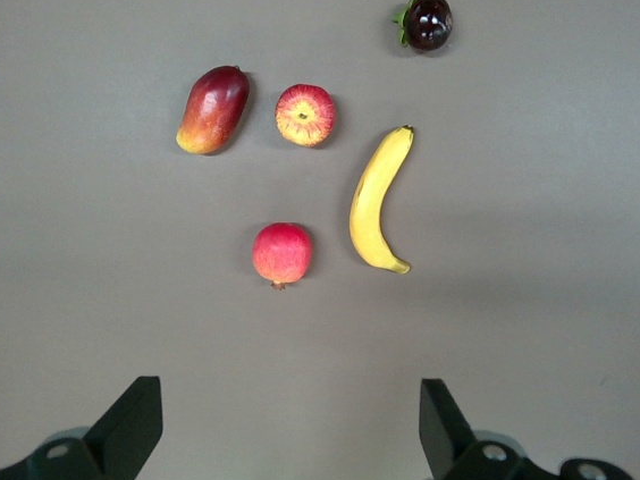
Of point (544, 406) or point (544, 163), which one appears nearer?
point (544, 163)

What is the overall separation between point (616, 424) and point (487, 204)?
374mm

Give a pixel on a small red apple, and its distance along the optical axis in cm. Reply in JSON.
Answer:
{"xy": [305, 115], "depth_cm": 51.6}

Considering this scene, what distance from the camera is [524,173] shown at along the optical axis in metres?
0.571

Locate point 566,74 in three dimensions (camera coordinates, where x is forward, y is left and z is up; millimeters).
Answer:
(545, -309, 207)

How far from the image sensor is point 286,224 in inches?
22.44

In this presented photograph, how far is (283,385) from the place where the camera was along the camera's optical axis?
653mm

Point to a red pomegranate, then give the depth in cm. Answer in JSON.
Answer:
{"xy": [281, 253], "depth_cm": 54.4}

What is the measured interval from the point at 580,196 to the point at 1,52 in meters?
0.798

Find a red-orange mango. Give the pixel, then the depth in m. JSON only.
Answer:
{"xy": [213, 109], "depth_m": 0.532}

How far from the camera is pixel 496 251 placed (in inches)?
23.35

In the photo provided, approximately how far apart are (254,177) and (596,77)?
45.3 centimetres

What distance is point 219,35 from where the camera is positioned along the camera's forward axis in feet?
1.854

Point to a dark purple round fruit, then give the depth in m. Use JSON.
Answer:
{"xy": [427, 22], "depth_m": 0.498}

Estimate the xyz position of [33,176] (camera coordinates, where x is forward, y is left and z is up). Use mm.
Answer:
(618, 408, 91)

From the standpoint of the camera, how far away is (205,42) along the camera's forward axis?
0.568 meters

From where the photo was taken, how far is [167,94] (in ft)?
1.916

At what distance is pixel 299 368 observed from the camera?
64.6cm

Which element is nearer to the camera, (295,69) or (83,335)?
(295,69)

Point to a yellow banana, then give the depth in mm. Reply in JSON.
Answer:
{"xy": [379, 199], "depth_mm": 557}

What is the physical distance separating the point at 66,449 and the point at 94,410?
2.240 ft
